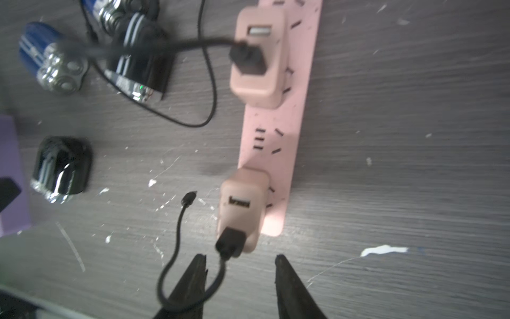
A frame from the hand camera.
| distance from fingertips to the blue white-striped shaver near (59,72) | 10 inches |
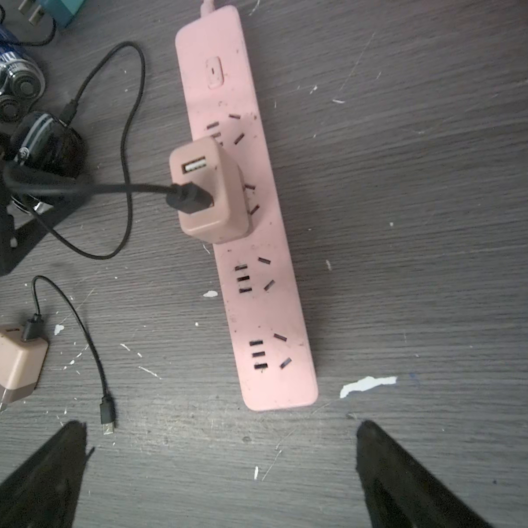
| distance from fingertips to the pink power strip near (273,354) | 3 inches |
